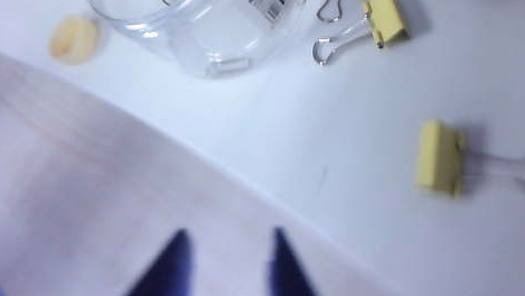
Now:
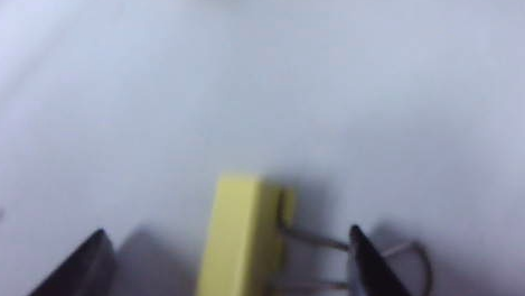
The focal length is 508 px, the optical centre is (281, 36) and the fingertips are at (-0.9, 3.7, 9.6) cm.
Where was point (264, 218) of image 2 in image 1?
[445, 141]
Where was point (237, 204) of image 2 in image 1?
[428, 134]
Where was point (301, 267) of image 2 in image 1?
[475, 169]
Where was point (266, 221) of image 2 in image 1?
[448, 144]
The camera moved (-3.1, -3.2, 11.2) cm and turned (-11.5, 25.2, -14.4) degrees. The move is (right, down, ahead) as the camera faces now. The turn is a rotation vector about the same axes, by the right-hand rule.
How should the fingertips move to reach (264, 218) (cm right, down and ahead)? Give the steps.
Same point in image 1: (445, 141)
Lens distortion: small
Without the rotation = (445, 141) rotated by (11.5, -25.2, 14.4) degrees = (199, 43)
Disparity in y = 43 − 218 = -175 px
Pixels from centre = 43 − 36 = 7 px
Depth = (focal length × move down − pixels from centre × move ahead) / disparity = (508 × (-3.2) − 7 × 11.2) / (-175) = (-1625.6 − 78.4) / (-175) = -1704 / (-175) = 9.7 cm
Right of the camera = (x − centre x) × depth / focal length = (264 − 281) × 9.7 / 508 = -0.3 cm
Down from the camera = (y − centre y) × depth / focal length = (218 − 36) × 9.7 / 508 = 3.5 cm
From the fingertips = (right, down, depth) − fingertips = (-0.3, 3.5, 9.7) − (-0.9, 3.7, 9.6) = (0.6, -0.2, 0.1) cm
Between the fingers? yes
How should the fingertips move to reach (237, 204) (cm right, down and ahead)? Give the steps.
Same point in image 1: (428, 134)
Lens distortion: small
Without the rotation = (428, 134) rotated by (11.5, -25.2, 14.4) degrees = (186, 34)
Disparity in y = 34 − 204 = -170 px
Pixels from centre = 34 − 36 = -2 px
Depth = (focal length × move down − pixels from centre × move ahead) / disparity = (508 × (-3.2) − (-2) × 11.2) / (-170) = (-1625.6 − (-22.4)) / (-170) = -1603.2 / (-170) = 9.4 cm
Right of the camera = (x − centre x) × depth / focal length = (237 − 281) × 9.4 / 508 = -0.8 cm
Down from the camera = (y − centre y) × depth / focal length = (204 − 36) × 9.4 / 508 = 3.1 cm
From the fingertips = (right, down, depth) − fingertips = (-0.8, 3.1, 9.4) − (-0.9, 3.7, 9.6) = (0.1, -0.6, -0.2) cm
Between the fingers? yes
